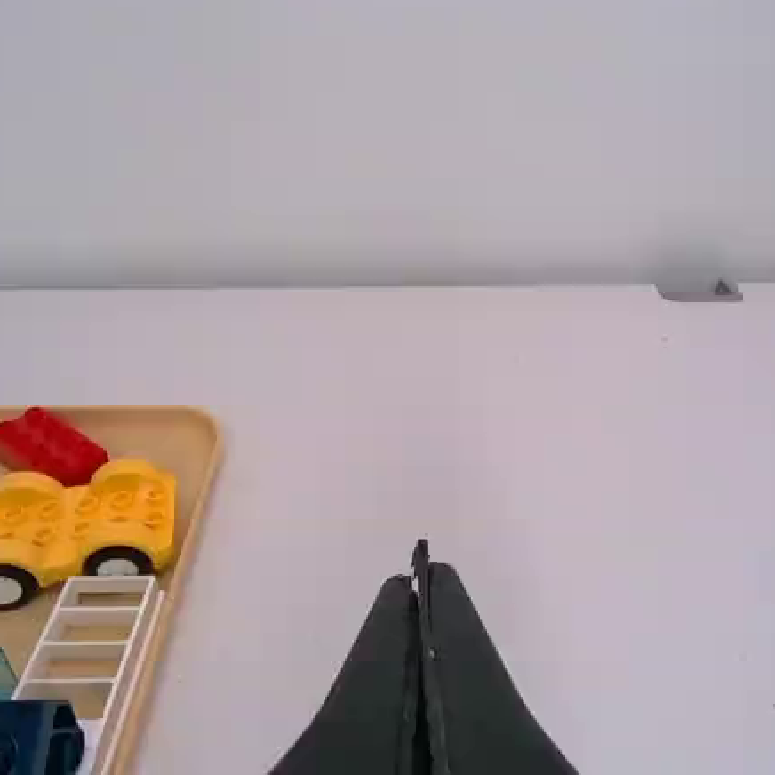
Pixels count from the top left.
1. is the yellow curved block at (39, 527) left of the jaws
Yes
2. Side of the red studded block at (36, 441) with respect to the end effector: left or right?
left
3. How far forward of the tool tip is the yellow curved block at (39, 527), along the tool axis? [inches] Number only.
7.0
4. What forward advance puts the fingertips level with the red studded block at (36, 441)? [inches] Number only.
9.5
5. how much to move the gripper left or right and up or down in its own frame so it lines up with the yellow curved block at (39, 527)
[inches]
left 6.8, then down 5.4
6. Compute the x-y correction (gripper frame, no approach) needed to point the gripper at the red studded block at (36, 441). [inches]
left 8.1, then down 5.2
